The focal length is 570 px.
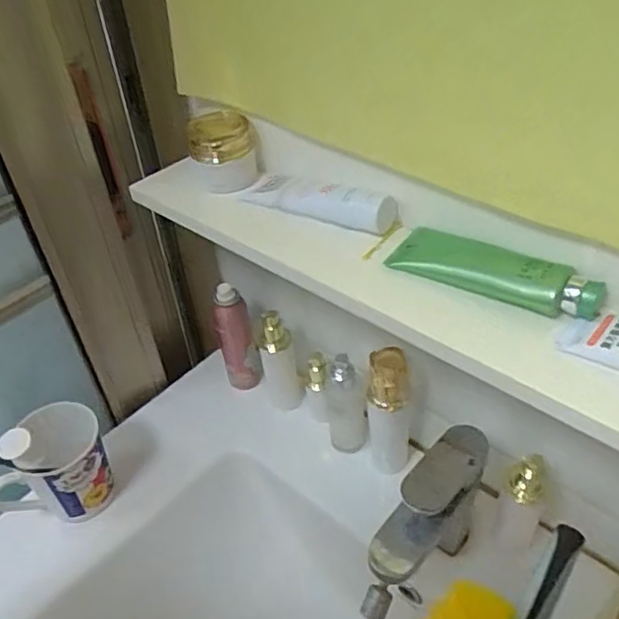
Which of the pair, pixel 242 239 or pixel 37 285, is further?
pixel 37 285

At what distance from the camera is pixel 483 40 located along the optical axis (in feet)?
1.651

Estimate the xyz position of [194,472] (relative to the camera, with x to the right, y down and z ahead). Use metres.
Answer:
(-0.145, 0.204, 0.722)

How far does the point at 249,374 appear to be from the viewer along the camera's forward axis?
2.534ft

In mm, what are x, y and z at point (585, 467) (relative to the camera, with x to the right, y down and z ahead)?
(269, 154, 560)

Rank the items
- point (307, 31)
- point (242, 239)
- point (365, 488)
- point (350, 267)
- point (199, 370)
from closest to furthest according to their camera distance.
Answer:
point (307, 31) < point (350, 267) < point (242, 239) < point (365, 488) < point (199, 370)

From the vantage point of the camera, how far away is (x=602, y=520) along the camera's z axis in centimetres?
55.0

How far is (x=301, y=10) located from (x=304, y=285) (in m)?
0.200

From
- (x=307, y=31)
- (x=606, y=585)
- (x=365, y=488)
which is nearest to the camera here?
(x=307, y=31)

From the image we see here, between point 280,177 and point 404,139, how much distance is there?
0.570 feet

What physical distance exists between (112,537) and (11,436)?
0.212 meters

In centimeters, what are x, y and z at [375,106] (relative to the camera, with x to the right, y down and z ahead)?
(6.6, -20.3, 57.4)

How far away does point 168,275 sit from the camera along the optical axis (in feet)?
2.379

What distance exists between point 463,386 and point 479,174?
0.267 meters

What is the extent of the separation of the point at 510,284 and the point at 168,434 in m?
0.505

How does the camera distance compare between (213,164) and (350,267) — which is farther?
(213,164)

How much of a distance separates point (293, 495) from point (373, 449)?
0.376ft

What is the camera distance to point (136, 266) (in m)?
0.718

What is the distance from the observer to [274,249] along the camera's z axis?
0.495 meters

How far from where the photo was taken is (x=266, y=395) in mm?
770

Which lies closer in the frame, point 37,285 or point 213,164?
point 213,164

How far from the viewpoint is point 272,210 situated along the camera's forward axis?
525 mm

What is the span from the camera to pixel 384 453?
70.7 centimetres
